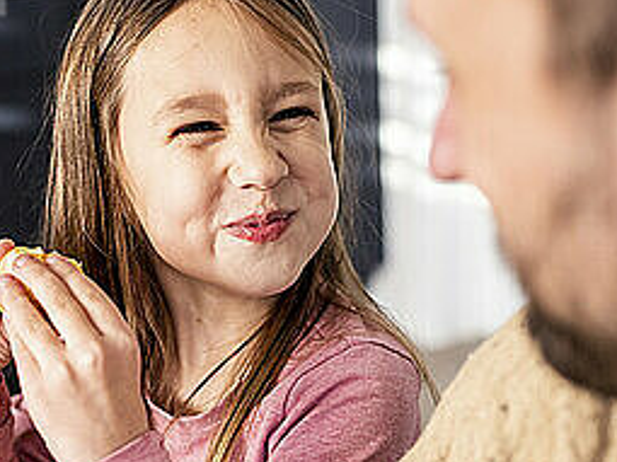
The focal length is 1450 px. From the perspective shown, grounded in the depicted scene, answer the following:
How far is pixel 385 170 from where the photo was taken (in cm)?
374

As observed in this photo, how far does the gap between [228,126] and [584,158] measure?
61 centimetres

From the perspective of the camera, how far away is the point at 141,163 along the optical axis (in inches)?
47.4

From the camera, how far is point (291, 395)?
1173 mm

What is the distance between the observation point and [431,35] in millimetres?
632

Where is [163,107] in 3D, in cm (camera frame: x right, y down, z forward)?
(-12, -10, 117)

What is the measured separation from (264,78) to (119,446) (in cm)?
33

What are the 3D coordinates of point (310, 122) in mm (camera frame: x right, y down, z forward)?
(2, -88, 1184)

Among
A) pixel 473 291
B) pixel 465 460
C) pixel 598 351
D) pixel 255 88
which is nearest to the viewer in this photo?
pixel 598 351

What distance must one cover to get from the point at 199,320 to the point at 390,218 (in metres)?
2.48

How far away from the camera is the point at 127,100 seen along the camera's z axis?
47.9 inches

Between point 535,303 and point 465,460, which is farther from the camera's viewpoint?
point 465,460

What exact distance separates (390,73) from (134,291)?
2393 millimetres

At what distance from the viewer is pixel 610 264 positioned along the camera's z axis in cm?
59

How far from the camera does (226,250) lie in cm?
117

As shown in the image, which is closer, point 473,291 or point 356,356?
point 356,356

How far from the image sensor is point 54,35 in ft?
10.1

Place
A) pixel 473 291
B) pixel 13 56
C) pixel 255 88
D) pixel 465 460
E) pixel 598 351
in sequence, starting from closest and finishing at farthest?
pixel 598 351
pixel 465 460
pixel 255 88
pixel 13 56
pixel 473 291

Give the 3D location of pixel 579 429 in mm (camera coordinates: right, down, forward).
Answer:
(150, 110, 796)

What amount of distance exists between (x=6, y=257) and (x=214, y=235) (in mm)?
167

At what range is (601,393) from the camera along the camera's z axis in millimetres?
647

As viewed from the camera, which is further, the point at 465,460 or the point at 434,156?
the point at 465,460

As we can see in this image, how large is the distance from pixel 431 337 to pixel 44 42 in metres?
1.30
